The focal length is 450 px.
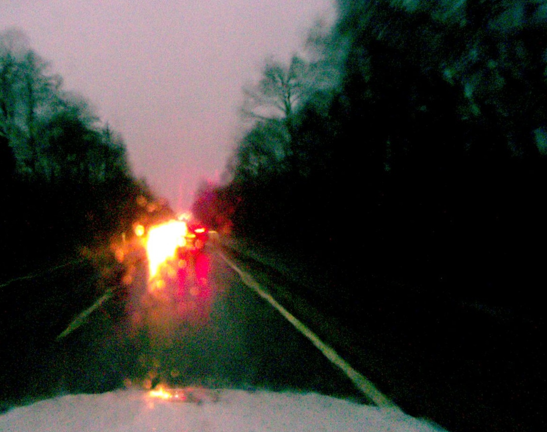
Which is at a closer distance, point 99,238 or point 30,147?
point 30,147

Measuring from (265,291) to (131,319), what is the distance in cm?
365

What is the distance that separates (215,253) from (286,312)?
16.6m

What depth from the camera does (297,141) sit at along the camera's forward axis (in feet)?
118

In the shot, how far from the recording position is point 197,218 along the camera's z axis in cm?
2394

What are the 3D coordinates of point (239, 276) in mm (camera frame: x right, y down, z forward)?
(-975, 1722, 13114)

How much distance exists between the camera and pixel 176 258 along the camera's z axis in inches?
934

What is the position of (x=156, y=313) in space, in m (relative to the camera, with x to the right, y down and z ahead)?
(-1.91, 1.61, 7.29)

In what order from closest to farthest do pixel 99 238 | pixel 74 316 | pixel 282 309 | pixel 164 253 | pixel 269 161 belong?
pixel 74 316, pixel 282 309, pixel 164 253, pixel 99 238, pixel 269 161

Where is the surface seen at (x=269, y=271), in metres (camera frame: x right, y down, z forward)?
(-0.13, 1.72, 14.44)

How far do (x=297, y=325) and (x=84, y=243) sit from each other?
40694mm

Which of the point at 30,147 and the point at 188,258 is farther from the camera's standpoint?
the point at 30,147

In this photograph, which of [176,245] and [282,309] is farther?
[176,245]

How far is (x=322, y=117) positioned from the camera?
26956 mm

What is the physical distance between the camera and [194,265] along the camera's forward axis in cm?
2375

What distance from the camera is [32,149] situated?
3837cm

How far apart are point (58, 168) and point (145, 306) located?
4132 centimetres

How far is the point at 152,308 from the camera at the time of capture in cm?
779

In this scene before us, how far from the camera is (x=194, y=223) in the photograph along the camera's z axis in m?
23.8

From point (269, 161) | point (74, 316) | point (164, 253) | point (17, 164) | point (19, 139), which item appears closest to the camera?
point (74, 316)

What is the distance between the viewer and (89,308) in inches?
300

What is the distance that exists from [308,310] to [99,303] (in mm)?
3864

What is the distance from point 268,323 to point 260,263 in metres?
10.7
